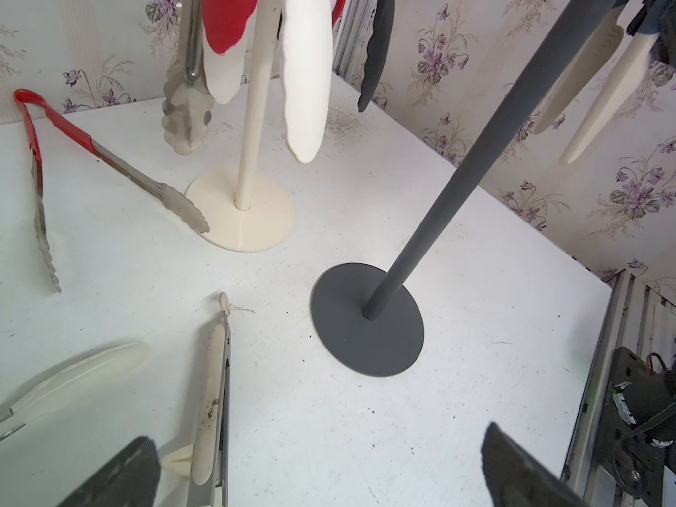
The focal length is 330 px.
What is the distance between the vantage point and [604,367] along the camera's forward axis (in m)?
0.469

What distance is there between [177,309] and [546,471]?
0.318m

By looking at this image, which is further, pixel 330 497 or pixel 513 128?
pixel 330 497

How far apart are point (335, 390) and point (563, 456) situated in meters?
0.264

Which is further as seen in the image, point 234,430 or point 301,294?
point 301,294

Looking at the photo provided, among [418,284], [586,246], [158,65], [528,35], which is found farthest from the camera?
[586,246]

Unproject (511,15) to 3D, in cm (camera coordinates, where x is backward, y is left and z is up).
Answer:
(-62.1, -30.9, 39.8)

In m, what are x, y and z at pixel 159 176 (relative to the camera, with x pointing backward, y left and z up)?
(-0.414, 0.229, 0.091)

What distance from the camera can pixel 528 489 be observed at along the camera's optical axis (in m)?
0.076

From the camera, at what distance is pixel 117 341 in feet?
0.927

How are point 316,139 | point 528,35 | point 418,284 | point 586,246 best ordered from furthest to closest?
point 586,246, point 528,35, point 418,284, point 316,139

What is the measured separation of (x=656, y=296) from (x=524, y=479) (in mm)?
777

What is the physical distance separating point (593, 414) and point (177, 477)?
1.518ft

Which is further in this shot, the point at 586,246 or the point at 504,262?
the point at 586,246

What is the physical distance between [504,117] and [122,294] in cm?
34.3

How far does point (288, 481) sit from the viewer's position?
264mm

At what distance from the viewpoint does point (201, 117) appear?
0.912 ft

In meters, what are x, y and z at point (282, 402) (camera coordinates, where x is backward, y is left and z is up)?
(-0.300, 0.052, -0.129)

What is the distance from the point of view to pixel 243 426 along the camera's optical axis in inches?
10.89

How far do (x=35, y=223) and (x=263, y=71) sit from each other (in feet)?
0.867

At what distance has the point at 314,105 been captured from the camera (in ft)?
0.600

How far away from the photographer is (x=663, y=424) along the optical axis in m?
0.382

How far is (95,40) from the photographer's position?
43.6cm
